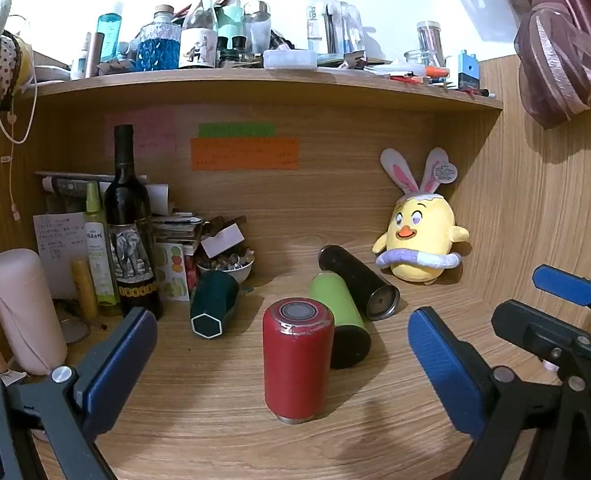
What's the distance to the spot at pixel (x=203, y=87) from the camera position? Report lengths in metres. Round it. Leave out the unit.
0.36
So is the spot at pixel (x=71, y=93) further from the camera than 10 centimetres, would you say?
yep
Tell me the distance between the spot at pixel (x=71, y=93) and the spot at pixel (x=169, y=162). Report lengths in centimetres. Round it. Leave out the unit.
26
